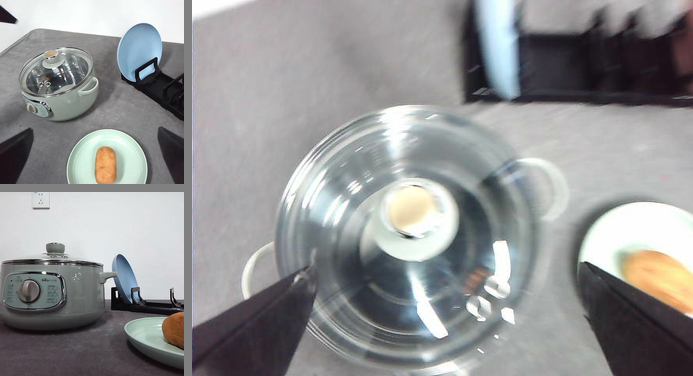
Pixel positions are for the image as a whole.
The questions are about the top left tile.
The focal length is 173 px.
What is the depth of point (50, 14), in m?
1.015
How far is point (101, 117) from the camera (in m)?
0.566
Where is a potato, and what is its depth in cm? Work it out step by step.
Position in the image: (105, 163)
Edges: (95, 165), (116, 165)
Span in pixels = 116 - 95 = 21 px
True span ≈ 5.0 cm
Distance from the camera = focal length * true span / span in pixels = 173 * 5.0 / 21 = 41.2 cm
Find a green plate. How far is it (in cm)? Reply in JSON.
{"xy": [81, 161], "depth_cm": 46.6}
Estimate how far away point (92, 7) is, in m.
0.871
